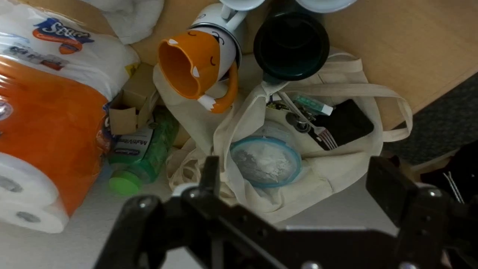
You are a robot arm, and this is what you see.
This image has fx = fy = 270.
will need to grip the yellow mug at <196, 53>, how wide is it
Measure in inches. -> About 4.3 inches.
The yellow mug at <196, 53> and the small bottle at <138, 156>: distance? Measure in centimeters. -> About 26.7 centimeters apart.
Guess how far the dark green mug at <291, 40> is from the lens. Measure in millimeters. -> The dark green mug at <291, 40> sits about 445 millimeters away.
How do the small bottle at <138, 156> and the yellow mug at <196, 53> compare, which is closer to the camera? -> Pretty sure it's the yellow mug.
